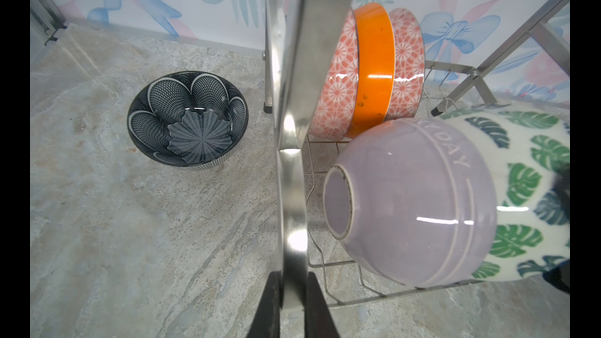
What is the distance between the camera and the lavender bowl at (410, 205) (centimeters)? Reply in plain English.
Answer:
Along the camera's viewing axis, the lavender bowl at (410, 205) is 10.3 centimeters out.
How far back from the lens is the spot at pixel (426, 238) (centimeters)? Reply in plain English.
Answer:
From the lens, the spot at pixel (426, 238) is about 10.0 centimeters away.
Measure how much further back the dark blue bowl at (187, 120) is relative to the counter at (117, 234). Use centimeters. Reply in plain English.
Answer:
The range offset of the dark blue bowl at (187, 120) beyond the counter at (117, 234) is 4.5 centimeters.
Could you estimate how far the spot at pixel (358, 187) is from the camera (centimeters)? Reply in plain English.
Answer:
The scene depth at the spot at pixel (358, 187) is 12.1 centimeters.
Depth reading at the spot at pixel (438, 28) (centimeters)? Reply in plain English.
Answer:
In camera coordinates, the spot at pixel (438, 28) has a depth of 34.3 centimeters.
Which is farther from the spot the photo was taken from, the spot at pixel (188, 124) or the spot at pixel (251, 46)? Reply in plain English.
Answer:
When the spot at pixel (188, 124) and the spot at pixel (251, 46) are compared by camera distance, the farther is the spot at pixel (251, 46).
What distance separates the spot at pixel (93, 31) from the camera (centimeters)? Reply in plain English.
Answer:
The distance between the lens and the spot at pixel (93, 31) is 29.4 centimeters.
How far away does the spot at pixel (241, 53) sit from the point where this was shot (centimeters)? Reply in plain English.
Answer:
From the viewpoint of this photo, the spot at pixel (241, 53) is 33.1 centimeters away.
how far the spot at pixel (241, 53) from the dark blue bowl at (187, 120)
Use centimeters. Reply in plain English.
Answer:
The straight-line distance between the spot at pixel (241, 53) and the dark blue bowl at (187, 120) is 16.7 centimeters.
